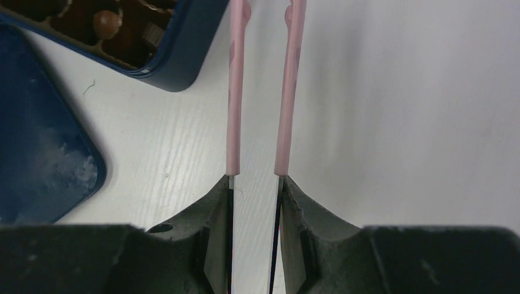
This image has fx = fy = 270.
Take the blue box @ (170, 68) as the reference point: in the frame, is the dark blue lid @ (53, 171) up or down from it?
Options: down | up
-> down
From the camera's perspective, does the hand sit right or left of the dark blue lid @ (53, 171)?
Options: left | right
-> right
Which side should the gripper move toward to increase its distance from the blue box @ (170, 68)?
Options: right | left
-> right
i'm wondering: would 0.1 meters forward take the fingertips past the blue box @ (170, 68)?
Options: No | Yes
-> Yes
